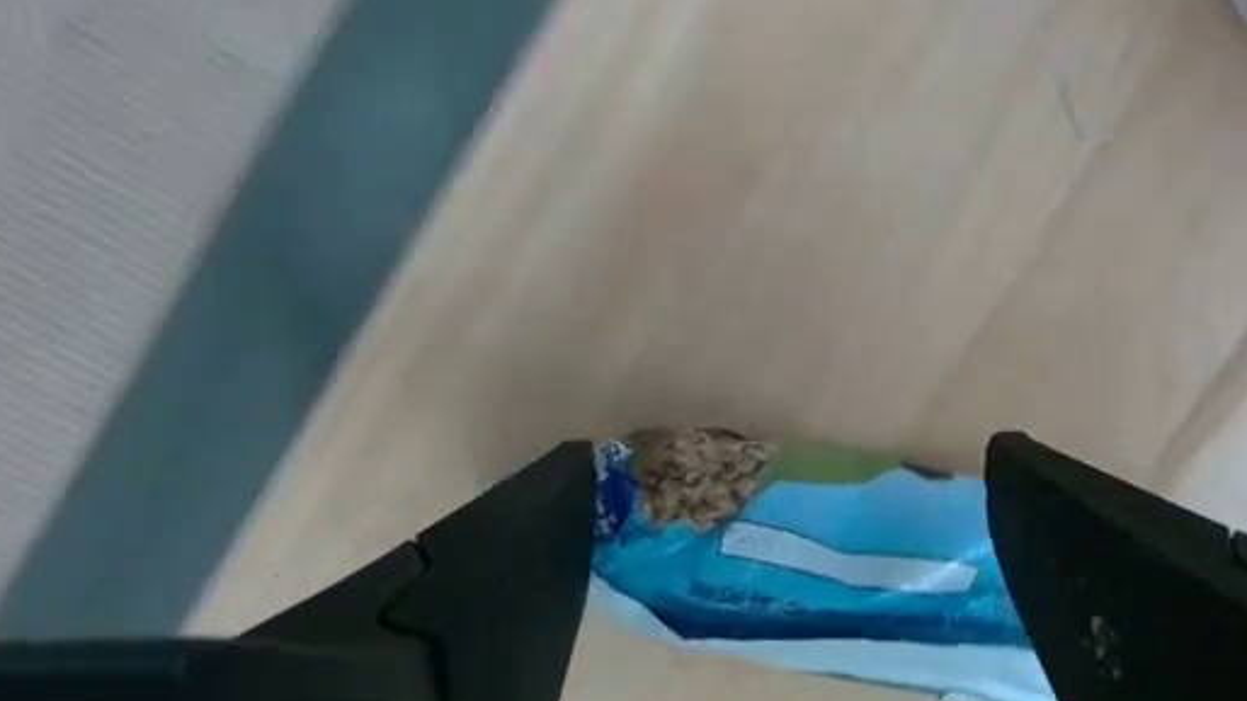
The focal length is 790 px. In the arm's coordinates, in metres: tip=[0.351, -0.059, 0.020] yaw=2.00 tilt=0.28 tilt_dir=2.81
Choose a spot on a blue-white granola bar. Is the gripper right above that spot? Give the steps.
Blue-white granola bar: pixel (804, 571)
Where the gripper would land: (736, 407)
Error right in the picture ≈ 0.006 m
Error up in the picture ≈ -0.023 m
Picture right, in the arm's axes = (cos(yaw), sin(yaw)) = (cos(2.00), sin(2.00)) = (-0.416, 0.909)
Picture up, in the arm's axes = (-sin(yaw), cos(yaw)) = (-0.909, -0.416)
Move = error right × picture right + error up × picture up = 0.006 × (-0.416, 0.909) + (-0.023) × (-0.909, -0.416) = (0.018, 0.015) m
New position = tip + move = (0.351, -0.059) + (0.018, 0.015) = (0.369, -0.044) m
Length of the move = √(0.018² + 0.015²) = 0.023 m
Lined up (within 0.02 m)? 0.023 ≥ 0.02, so no
